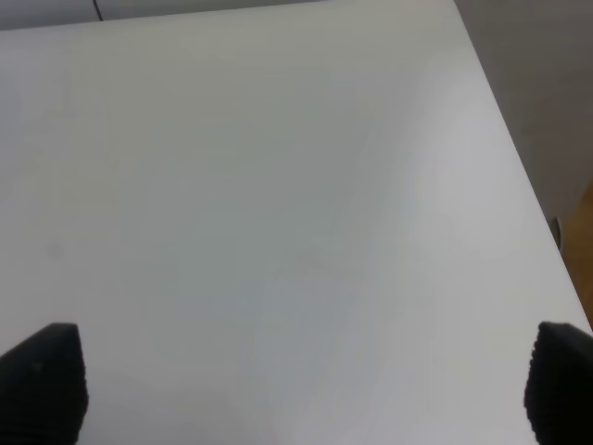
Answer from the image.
**Question:** what is distance of the bare white table at x=277, y=185 to the camera
**Answer:** 47.2 cm

